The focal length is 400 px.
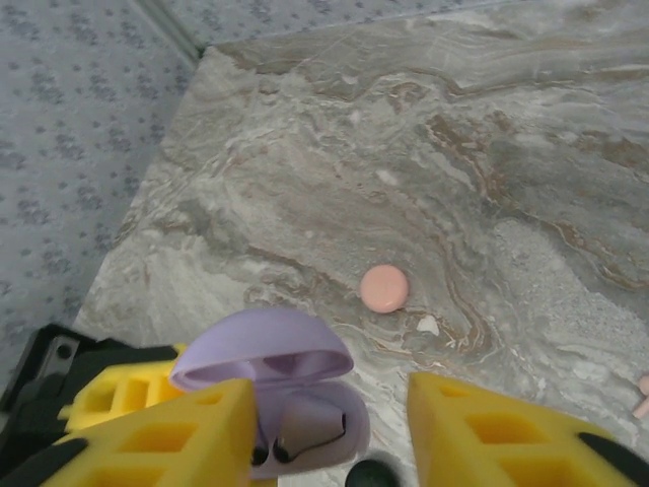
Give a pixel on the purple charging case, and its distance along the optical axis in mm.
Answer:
[269, 360], 99 mm

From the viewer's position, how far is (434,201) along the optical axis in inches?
16.91

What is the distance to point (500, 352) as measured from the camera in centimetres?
34.7

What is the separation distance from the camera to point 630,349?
1.016ft

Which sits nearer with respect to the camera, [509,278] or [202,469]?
[202,469]

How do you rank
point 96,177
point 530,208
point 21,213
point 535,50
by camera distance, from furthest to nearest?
point 96,177 → point 21,213 → point 535,50 → point 530,208

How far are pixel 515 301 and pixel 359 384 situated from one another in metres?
0.166

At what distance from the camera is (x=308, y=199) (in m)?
0.503

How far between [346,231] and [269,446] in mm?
373

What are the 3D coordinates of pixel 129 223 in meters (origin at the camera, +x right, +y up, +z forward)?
(-0.321, 0.033, 0.643)

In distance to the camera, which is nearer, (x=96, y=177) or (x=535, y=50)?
(x=535, y=50)

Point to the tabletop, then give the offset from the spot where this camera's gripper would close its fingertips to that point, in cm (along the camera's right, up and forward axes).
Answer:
(527, 162), offset (20.5, 11.8, 30.8)

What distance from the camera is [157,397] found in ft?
0.403

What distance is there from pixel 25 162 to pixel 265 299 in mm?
431

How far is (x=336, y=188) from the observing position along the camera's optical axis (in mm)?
493

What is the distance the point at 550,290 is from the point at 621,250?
0.067 meters

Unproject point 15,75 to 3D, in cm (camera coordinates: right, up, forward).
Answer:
(-44.1, 23.9, 55.8)

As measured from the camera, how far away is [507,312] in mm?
357

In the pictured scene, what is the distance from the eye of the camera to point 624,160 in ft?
1.194
